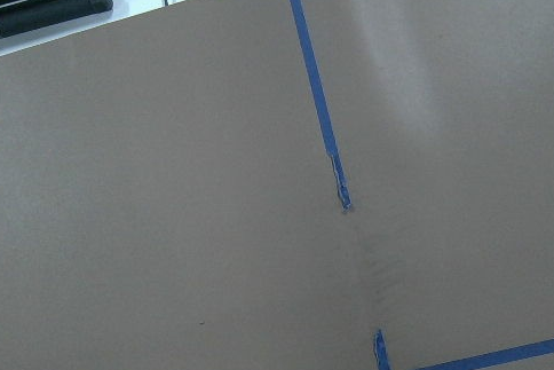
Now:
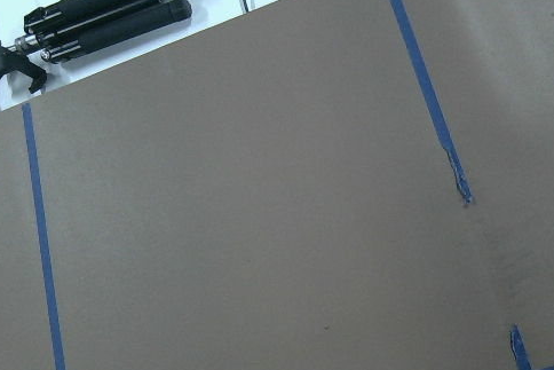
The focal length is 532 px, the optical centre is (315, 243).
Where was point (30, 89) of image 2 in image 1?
out of view
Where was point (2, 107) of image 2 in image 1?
out of view
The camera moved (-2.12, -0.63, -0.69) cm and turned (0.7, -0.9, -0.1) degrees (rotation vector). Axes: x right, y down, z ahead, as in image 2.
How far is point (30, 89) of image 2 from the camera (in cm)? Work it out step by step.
Same point in image 1: out of view, so can't triangulate
Depth ≈ 68.0 cm
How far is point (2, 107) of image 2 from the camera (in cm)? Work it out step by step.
Same point in image 1: out of view, so can't triangulate
Depth ≈ 70.5 cm
